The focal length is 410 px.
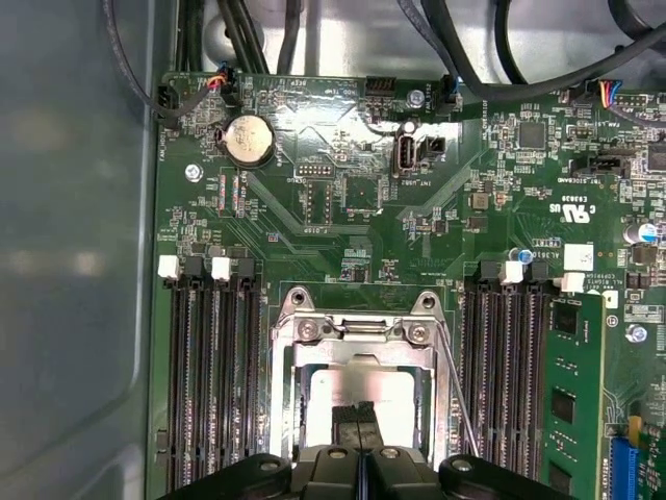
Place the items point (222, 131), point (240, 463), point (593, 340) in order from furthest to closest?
point (222, 131), point (593, 340), point (240, 463)

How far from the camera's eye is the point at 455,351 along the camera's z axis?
0.176 m

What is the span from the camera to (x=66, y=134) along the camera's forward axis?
11.8 centimetres

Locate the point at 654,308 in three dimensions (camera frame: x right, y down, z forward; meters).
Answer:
(0.142, 0.024, 0.180)

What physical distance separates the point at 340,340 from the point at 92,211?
10.3 centimetres

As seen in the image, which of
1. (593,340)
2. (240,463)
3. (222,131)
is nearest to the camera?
(240,463)

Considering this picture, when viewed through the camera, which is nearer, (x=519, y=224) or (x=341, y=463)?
(x=341, y=463)

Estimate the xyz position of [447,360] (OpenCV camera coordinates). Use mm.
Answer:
(50, 45, 175)

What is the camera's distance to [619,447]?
0.174 m

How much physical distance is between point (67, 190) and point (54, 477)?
0.276 feet

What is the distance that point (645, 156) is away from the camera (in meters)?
0.181

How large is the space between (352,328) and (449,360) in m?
0.043

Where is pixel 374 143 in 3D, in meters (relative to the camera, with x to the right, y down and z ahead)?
(0.019, -0.048, 0.179)

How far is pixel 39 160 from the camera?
0.351ft

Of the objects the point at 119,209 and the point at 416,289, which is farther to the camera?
the point at 416,289

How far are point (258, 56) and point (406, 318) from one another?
0.135 m

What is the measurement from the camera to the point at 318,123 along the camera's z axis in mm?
178

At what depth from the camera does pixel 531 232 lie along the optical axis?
0.589 feet

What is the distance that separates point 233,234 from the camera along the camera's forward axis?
0.177m

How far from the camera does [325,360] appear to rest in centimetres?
17.0

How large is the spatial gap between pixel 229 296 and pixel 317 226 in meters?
0.047

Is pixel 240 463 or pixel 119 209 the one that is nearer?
pixel 240 463

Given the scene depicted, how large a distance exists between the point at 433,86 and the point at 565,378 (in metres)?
0.132
